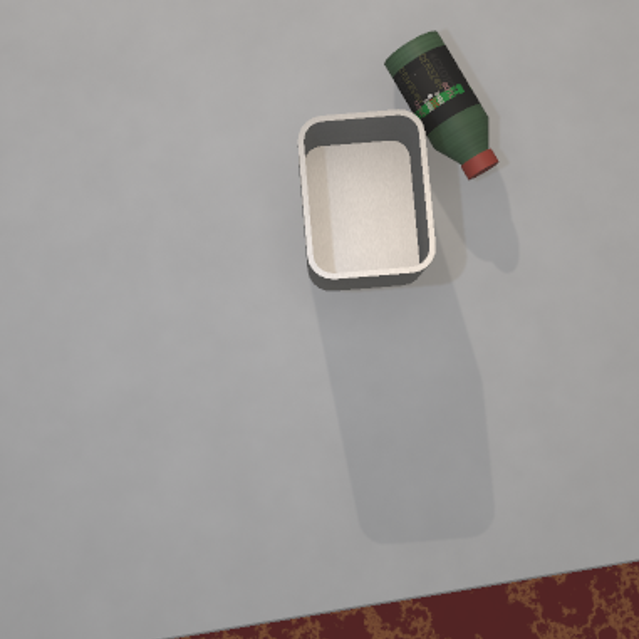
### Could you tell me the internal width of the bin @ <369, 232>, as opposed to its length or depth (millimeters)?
92 millimeters

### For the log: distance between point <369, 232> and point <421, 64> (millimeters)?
149 millimeters

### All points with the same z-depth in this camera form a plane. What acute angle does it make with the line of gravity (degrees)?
85 deg

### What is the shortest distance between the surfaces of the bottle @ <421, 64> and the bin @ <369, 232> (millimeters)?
12 millimeters

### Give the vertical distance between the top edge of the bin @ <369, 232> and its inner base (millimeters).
88 millimeters

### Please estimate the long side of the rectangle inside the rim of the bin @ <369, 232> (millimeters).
123 millimeters

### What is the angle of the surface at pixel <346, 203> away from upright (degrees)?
90 deg

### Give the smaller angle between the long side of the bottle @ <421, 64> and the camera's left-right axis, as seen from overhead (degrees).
60 deg

